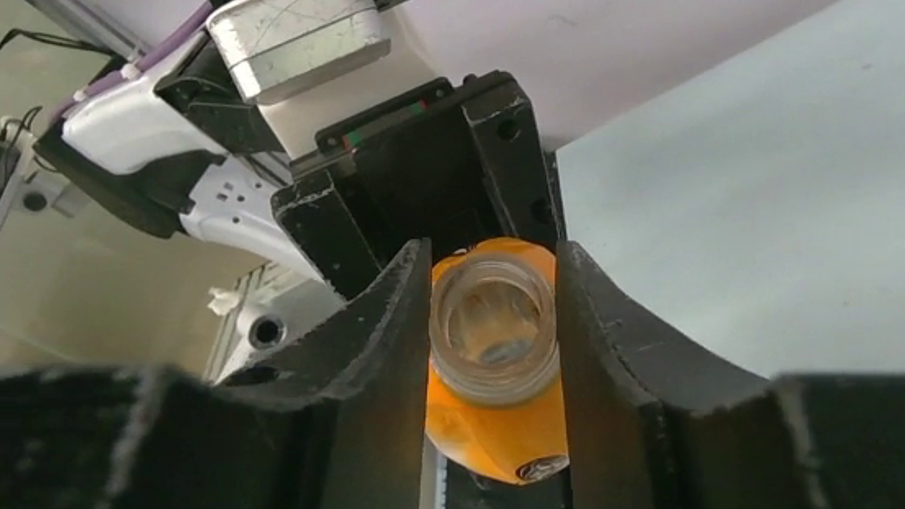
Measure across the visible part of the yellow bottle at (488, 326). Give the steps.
Real size ≈ 6.2 cm
Opposite edges: (483, 243), (499, 480)
Size in the image = √((499 − 483)² + (480 − 243)²) = 238 px
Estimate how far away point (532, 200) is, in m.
0.233
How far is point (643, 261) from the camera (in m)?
0.602
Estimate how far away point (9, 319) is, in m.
1.443
